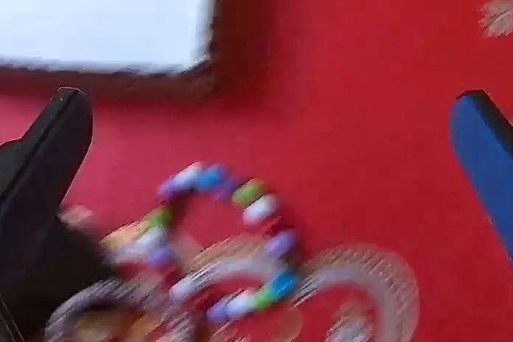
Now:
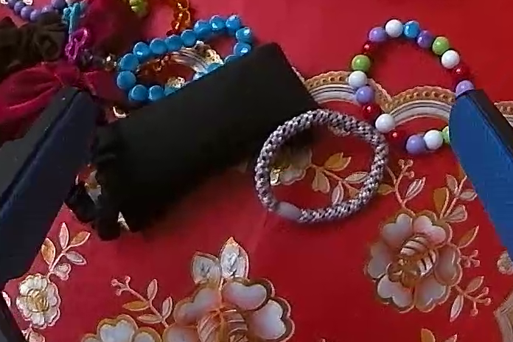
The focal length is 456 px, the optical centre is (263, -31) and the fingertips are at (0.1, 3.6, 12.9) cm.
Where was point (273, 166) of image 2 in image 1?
[69, 336]
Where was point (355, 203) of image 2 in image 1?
out of view
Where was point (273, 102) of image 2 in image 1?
[66, 265]
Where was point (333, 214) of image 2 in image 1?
out of view
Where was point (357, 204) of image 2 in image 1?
out of view
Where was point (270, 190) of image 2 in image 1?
out of view
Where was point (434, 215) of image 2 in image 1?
out of view
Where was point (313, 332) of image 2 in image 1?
out of view
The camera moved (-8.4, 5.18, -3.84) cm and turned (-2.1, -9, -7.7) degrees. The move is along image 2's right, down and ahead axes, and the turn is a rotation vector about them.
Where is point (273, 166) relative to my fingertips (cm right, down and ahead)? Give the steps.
Same point in image 1: (69, 336)
Lens distortion: too large to triangulate
Depth ≈ 20.6 cm
Right of the camera ≈ 0.5 cm
Down from the camera ≈ 9.6 cm
From the fingertips = (right, down, depth) − fingertips = (0.5, 9.6, 20.6) − (0.1, 3.6, 12.9) = (0.4, 6.0, 7.7) cm
If I closed now, would that point be between the fingertips? no
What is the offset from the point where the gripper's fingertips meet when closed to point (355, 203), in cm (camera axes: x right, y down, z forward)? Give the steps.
Same point in image 1: out of view, so can't triangulate
Depth ≈ 18.4 cm
Right of the camera ≈ 4.2 cm
Down from the camera ≈ 10.6 cm
From the fingertips = (right, down, depth) − fingertips = (4.2, 10.6, 18.4) − (0.1, 3.6, 12.9) = (4.1, 7.0, 5.5) cm
If I closed now, would that point be between the fingertips? no
